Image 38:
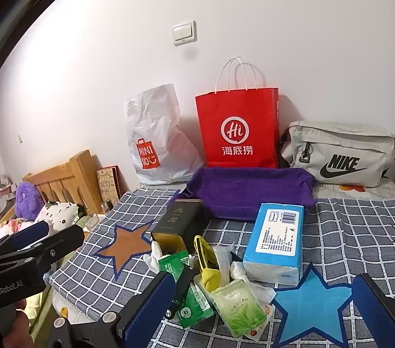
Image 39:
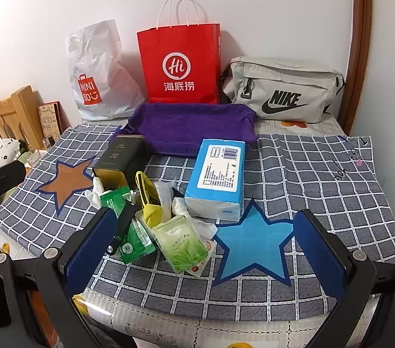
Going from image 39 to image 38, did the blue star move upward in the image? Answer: No.
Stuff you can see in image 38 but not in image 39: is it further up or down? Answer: Up.
